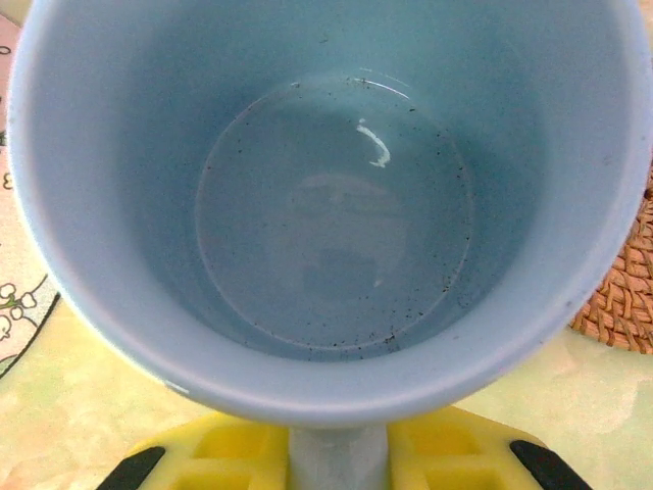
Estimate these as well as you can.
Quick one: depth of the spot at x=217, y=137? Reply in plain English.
The range from the camera to the spot at x=217, y=137 is 5 in.
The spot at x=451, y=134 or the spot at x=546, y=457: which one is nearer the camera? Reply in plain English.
Between the spot at x=546, y=457 and the spot at x=451, y=134, the nearer to the camera turns out to be the spot at x=546, y=457.
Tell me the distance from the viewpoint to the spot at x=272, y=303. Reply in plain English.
The distance between the camera and the spot at x=272, y=303 comes out to 5 in.
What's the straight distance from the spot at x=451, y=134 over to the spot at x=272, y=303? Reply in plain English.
The spot at x=272, y=303 lies at a distance from the spot at x=451, y=134 of about 3 in.
